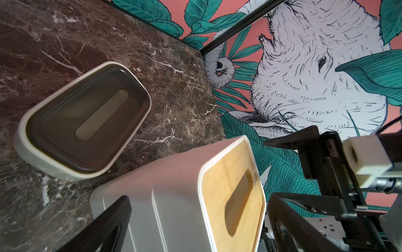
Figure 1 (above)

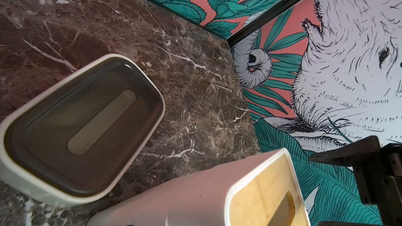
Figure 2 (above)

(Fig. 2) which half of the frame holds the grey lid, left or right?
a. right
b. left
b
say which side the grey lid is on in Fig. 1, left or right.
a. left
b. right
a
